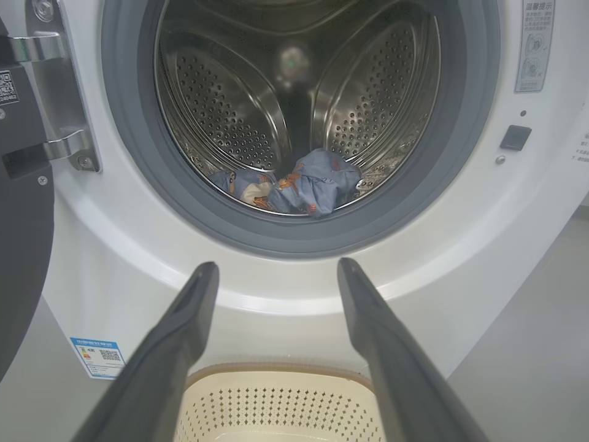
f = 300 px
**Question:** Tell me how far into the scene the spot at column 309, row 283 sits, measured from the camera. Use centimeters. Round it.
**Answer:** Close to 36 centimeters.

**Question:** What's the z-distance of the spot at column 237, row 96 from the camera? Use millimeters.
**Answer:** About 515 millimeters from the camera.

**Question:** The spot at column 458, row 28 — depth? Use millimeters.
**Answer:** Depth: 221 millimeters.

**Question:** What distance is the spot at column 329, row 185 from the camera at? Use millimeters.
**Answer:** Roughly 371 millimeters from the viewpoint.

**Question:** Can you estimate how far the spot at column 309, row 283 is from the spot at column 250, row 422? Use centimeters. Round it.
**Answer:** Around 25 centimeters, point to point.

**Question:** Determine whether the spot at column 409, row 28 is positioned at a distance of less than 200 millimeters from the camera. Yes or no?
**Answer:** No

